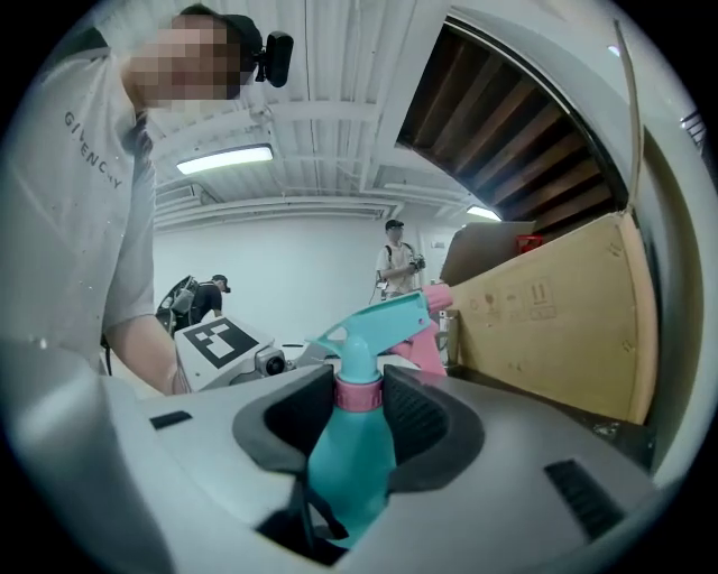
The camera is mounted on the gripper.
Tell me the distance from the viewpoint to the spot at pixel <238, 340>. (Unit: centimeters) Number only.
13.3
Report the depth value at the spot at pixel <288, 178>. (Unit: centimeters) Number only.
211.0
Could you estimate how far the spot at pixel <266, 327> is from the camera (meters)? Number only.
2.319
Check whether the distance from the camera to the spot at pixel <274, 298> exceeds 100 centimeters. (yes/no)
Yes.
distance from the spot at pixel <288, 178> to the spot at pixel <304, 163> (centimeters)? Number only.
38.5
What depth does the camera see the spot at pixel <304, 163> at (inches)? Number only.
73.9
